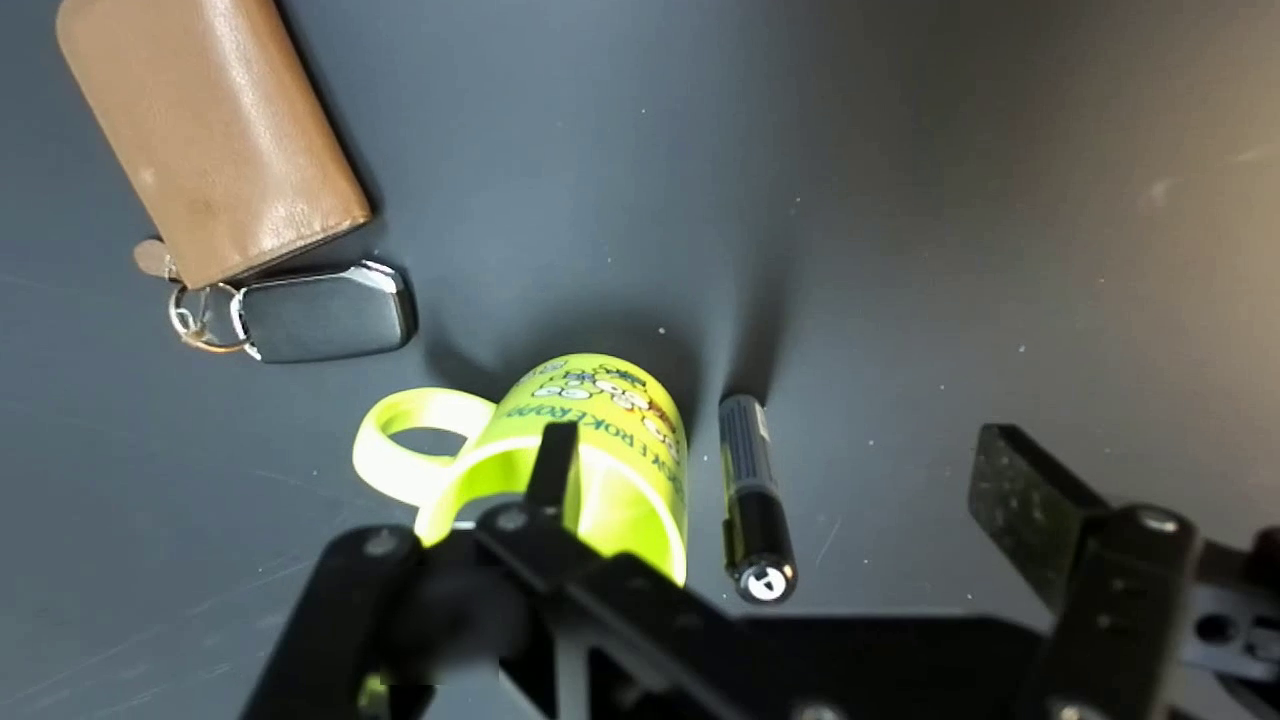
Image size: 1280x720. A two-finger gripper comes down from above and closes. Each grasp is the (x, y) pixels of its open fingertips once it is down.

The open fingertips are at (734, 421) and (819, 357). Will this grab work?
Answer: No

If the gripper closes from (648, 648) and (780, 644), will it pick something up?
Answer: No

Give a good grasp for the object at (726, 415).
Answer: [[658, 521], [852, 516]]

